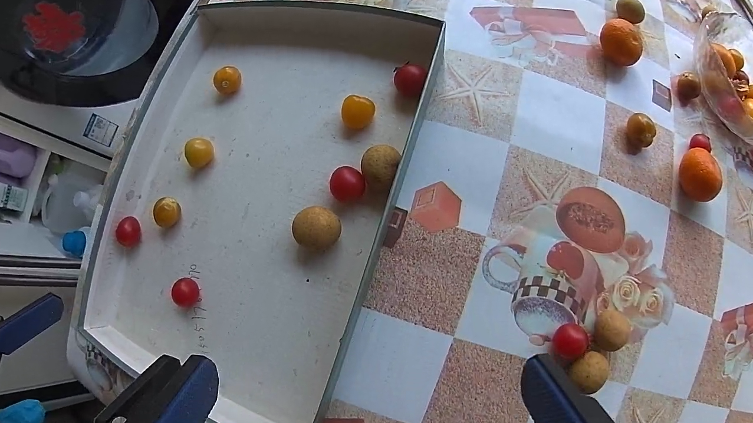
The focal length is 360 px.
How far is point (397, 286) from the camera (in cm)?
21.8
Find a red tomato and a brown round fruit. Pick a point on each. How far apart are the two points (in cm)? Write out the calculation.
Red tomato: pixel (346, 184), depth ≈ 20.6 cm
Brown round fruit: pixel (316, 227), depth ≈ 20.2 cm
Difference in the image plane ≈ 3.0 cm
Depth difference = 20.6 - 20.2 = 0.4 cm
Straight-line distance = √(difference in the image plane² + depth difference²) = √(3.0² + 0.4²) = 3.0 cm
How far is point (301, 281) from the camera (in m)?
0.223
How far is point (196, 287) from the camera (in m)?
0.224
